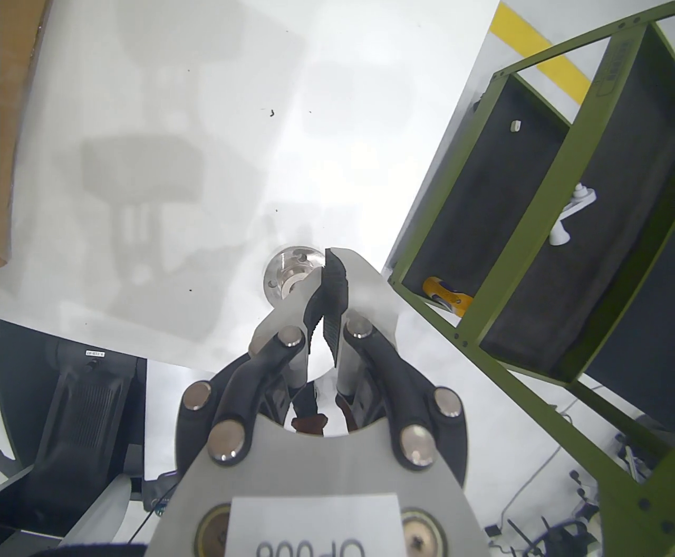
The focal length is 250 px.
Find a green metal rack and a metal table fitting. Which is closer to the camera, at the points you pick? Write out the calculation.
Green metal rack: pixel (533, 227), depth ≈ 41.3 cm
Metal table fitting: pixel (294, 274), depth ≈ 18.0 cm
Comparison: 18.0 < 41.3
Answer: metal table fitting
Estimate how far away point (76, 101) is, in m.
0.14
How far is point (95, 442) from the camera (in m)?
0.52
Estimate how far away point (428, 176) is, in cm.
79.3
